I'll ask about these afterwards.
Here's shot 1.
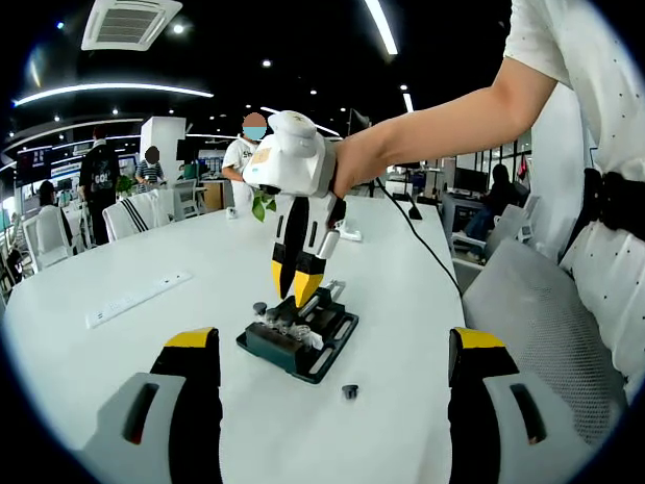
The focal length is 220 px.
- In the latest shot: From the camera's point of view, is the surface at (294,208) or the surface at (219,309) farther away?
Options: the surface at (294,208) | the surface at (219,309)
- the surface at (219,309)
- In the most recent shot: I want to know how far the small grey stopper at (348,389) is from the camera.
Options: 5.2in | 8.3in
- 8.3in
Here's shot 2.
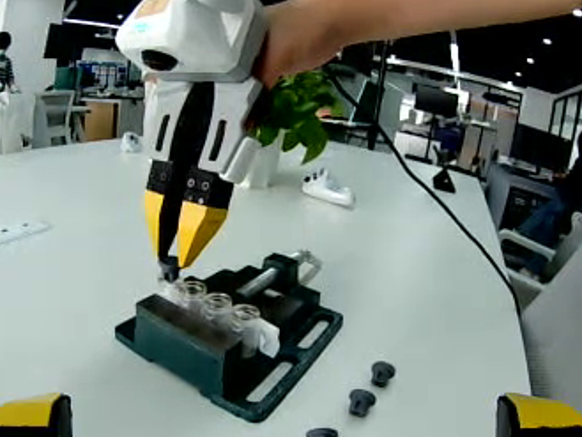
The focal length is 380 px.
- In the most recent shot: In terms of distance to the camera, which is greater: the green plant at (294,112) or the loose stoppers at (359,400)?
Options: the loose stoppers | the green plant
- the green plant
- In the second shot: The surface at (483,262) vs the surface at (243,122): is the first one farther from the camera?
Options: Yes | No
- Yes
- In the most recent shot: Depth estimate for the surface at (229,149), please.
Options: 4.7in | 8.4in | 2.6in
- 8.4in
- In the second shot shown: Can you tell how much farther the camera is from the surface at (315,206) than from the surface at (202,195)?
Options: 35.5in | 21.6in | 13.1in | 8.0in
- 21.6in
